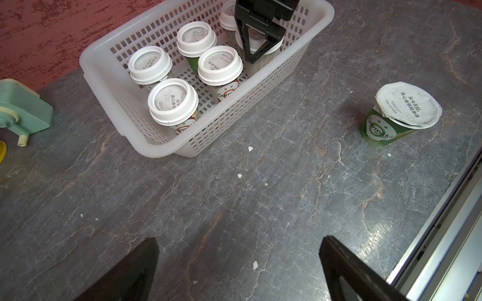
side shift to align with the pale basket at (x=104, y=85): Left: 7.6 in
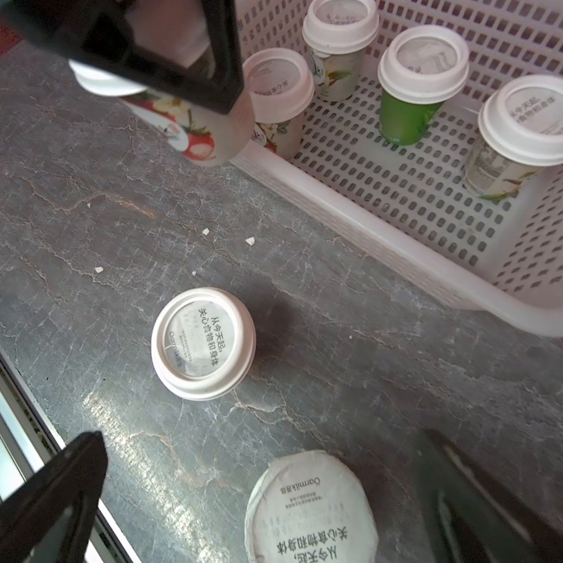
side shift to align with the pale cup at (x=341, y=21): Right: 3.3 in
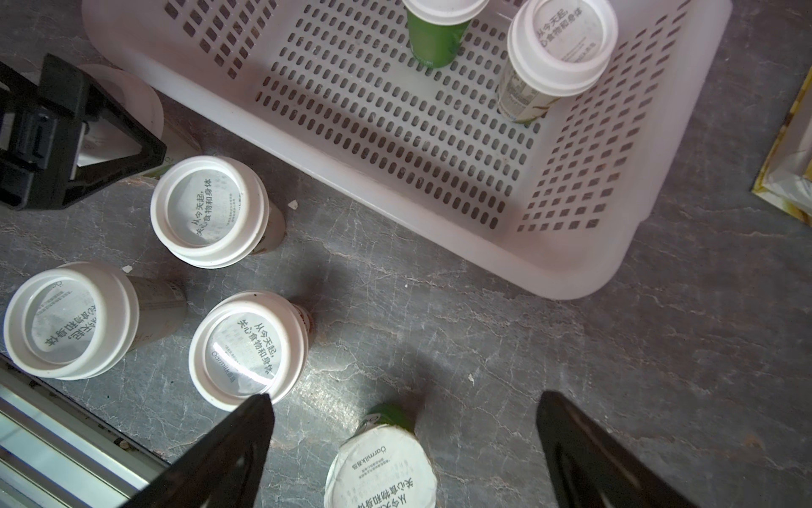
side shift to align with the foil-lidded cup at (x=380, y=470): Left: 0.6 in
